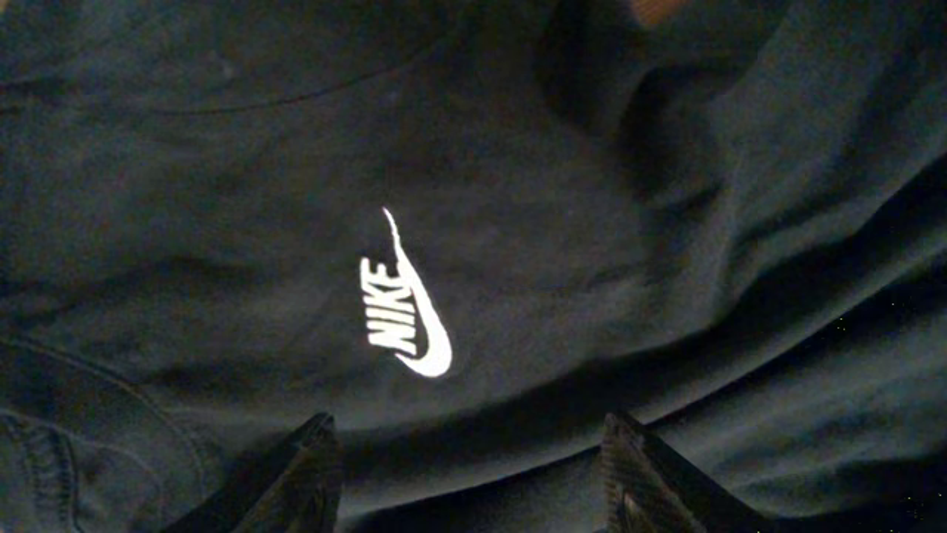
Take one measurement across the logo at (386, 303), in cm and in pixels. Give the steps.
Actual span ~ 2.0 cm
Opposite edges: (366, 313), (423, 286)
Span in pixels = sqrt((423 - 366)**2 + (313 - 286)**2) = 63 px
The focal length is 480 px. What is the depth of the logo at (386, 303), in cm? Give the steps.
Distance = focal length * actual span / span in pixels = 480 * 2.0 / 63 = 15.2 cm
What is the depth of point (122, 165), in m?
0.14
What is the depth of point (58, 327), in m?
0.15
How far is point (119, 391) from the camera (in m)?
0.15
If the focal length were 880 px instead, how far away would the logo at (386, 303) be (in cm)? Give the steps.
Distance = focal length * actual span / span in pixels = 880 * 2.0 / 63 = 27.9 cm
